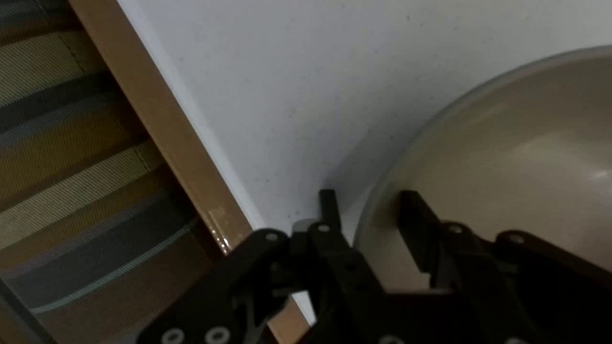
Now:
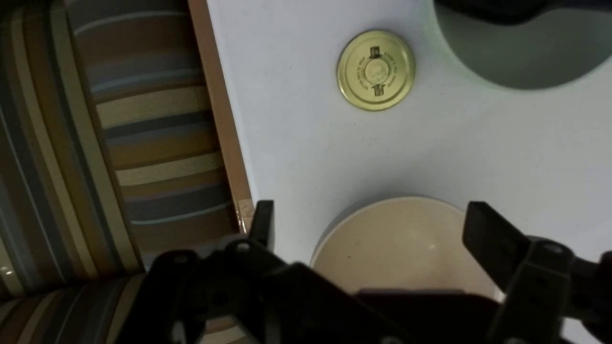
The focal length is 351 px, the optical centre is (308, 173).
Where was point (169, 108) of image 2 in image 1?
[19, 82]
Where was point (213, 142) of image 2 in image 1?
[131, 125]
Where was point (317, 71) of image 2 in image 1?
out of view
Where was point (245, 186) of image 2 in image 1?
[217, 182]
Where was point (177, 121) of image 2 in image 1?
[44, 103]
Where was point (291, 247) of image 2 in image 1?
hidden
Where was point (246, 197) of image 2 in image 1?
[220, 202]
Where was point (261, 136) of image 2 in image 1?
[214, 68]
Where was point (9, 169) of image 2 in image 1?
out of view
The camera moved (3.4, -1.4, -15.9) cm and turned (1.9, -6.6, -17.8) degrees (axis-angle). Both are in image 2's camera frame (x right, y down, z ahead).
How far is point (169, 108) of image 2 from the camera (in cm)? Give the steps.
Same point in image 1: (19, 82)
Lens distortion: small
Corrected for the turn = (19, 82) rotated by (-1.9, 6.6, 17.8) degrees = (118, 30)
Parallax in y = 30 - 108 = -78 px
Pixels from centre = 30 - 173 = -143 px
Depth = (focal length * move down - pixels from centre * move ahead) / parallax = (351 * (-1.4) - (-143) * (-15.9)) / (-78) = (-491.4 - 2273.7) / (-78) = -2765.1 / (-78) = 35.4 cm
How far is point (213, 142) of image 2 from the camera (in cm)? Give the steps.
Same point in image 1: (131, 125)
Lens distortion: small
Corrected for the turn = (131, 125) rotated by (-1.9, 6.6, 17.8) degrees = (199, 96)
Parallax in y = 96 - 142 = -46 px
Pixels from centre = 96 - 173 = -77 px
Depth = (focal length * move down - pixels from centre * move ahead) / parallax = (351 * (-1.4) - (-77) * (-15.9)) / (-46) = (-491.4 - 1224.3) / (-46) = -1715.7 / (-46) = 37.3 cm
